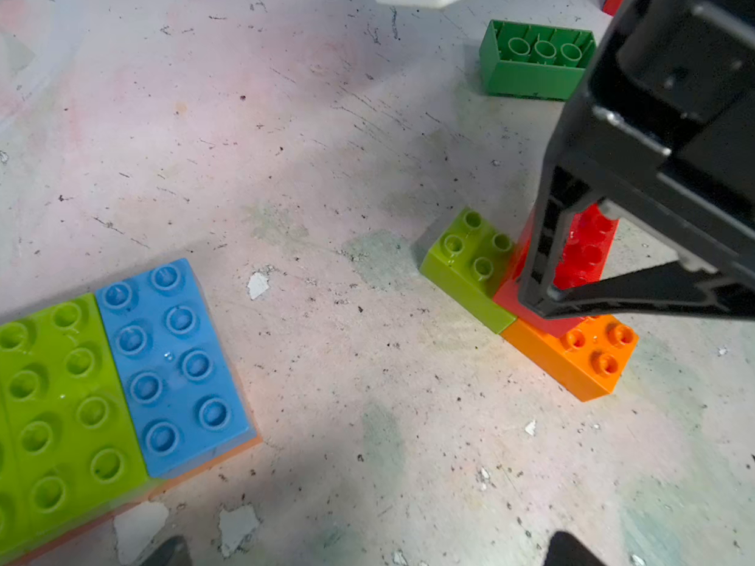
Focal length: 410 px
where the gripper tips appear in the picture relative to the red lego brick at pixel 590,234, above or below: below
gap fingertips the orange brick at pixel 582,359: 123 millimeters
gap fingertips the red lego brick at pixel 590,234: 134 millimeters
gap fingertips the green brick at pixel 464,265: 117 millimeters
